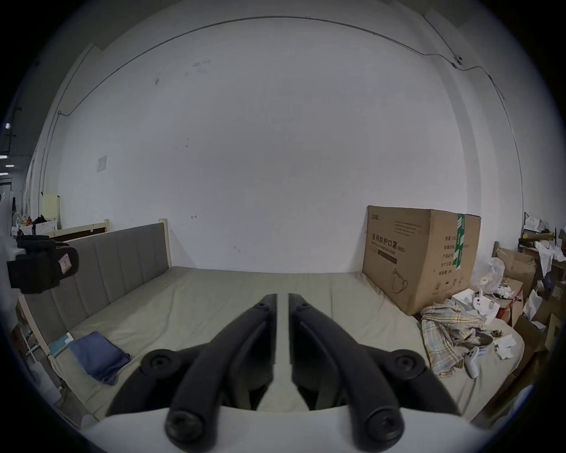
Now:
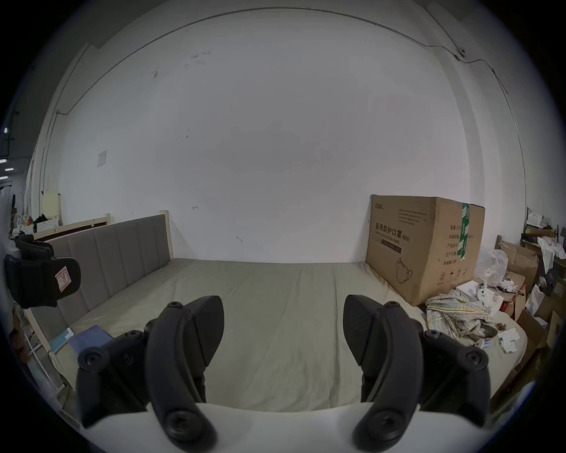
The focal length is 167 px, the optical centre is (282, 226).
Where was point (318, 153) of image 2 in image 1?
[316, 165]
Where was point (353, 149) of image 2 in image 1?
[350, 161]
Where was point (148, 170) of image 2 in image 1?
[148, 178]
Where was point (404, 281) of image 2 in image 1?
[399, 291]
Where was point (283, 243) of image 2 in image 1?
[280, 254]
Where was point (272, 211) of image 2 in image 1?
[270, 222]
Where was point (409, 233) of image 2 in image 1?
[405, 244]
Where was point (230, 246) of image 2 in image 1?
[228, 256]
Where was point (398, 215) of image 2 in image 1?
[394, 226]
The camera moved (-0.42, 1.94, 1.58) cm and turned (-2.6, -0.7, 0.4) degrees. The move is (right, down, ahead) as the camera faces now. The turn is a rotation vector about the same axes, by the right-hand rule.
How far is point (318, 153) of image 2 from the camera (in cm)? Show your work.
In image 1: (316, 165)
Lens distortion: too large to triangulate
Depth ≈ 102.6 cm
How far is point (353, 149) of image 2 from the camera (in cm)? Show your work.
In image 1: (350, 161)
Lens distortion: too large to triangulate
Depth ≈ 101.3 cm
